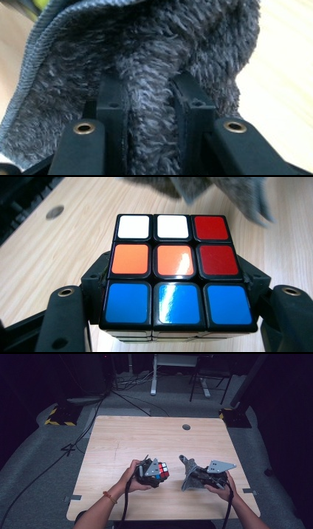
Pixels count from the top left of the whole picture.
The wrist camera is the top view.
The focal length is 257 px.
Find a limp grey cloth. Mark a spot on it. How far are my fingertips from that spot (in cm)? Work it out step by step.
Where the fingertips would meet: at (142, 82), depth ≈ 11.2 cm
Limp grey cloth: at (155, 27), depth ≈ 9.0 cm
Forward = object depth − fingertip depth = 9.0 − 11.2 = -2.2 cm
Right of the fingertips ≈ 0.3 cm
Down from the fingertips ≈ -2.1 cm
Distance = √(forward² + right² + down²) = √((-2.2)² + 0.3² + (-2.1)²) = 3.1 cm
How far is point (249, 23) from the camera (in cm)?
9.1
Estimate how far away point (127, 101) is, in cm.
8.5
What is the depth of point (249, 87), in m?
0.259
